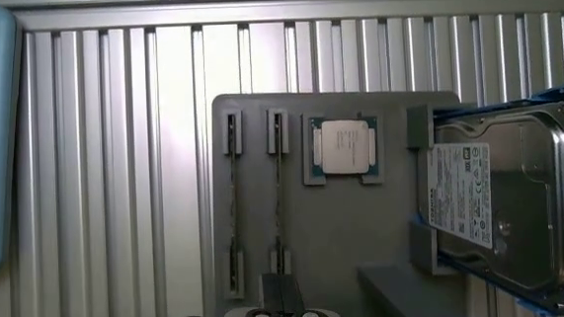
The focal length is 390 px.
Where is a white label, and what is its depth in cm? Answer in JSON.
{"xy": [485, 205], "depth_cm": 22.8}
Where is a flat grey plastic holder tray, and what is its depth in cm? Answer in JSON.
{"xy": [327, 235], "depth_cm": 31.8}
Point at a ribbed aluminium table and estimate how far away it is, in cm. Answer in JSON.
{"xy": [111, 196], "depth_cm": 32.8}
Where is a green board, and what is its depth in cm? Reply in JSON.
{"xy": [279, 185], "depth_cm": 31.6}
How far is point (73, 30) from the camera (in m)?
0.331
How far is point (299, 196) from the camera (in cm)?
31.9
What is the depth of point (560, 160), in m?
0.177
